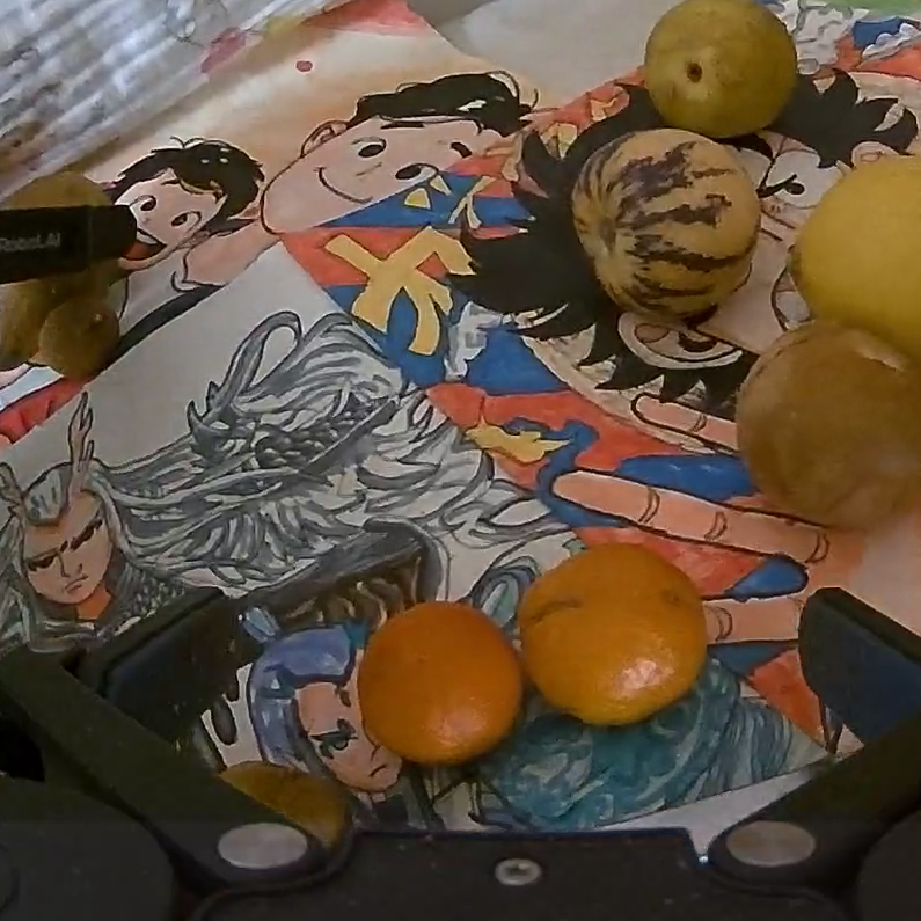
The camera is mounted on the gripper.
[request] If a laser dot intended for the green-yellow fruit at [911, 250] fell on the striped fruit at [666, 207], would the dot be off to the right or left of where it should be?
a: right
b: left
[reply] b
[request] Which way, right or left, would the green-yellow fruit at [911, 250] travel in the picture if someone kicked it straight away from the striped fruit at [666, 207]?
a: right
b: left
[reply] a
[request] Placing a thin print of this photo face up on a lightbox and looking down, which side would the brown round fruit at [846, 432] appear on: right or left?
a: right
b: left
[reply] a
